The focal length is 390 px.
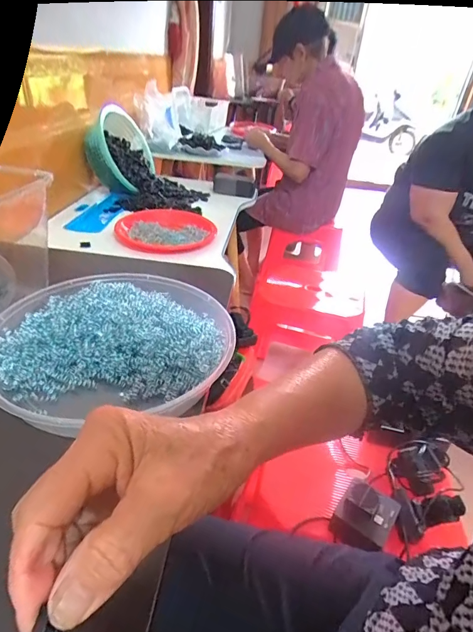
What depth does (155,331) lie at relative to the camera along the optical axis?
0.387 m

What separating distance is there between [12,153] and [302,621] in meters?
1.336

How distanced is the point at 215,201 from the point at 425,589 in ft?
3.691

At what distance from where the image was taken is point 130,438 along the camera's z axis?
6.83 inches

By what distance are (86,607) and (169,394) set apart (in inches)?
8.37

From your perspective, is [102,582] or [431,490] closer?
[102,582]

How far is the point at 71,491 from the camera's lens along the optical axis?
16.0cm

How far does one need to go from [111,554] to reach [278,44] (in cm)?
188.0

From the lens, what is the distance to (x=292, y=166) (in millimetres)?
1507

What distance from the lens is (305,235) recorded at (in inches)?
65.05

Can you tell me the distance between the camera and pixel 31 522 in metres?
0.155

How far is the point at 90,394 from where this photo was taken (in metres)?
0.359

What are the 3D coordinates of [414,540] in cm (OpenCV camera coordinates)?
(24.5, 30.9, 53.4)

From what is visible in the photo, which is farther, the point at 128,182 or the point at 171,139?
the point at 171,139

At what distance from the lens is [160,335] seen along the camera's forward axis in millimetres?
385

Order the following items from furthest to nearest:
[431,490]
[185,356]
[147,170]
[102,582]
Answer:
[147,170] > [431,490] > [185,356] > [102,582]

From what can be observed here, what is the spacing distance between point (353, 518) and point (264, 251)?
1.638 m

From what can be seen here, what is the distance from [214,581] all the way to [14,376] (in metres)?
0.296

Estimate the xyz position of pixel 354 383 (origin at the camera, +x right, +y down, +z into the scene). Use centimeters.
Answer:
(8.7, 4.9, 28.4)

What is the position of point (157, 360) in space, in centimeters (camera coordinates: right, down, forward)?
(-7.6, 4.3, 37.4)

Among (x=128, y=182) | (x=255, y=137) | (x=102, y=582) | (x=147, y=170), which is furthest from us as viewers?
(x=255, y=137)

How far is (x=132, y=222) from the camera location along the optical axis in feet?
3.206

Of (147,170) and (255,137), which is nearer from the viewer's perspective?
(147,170)
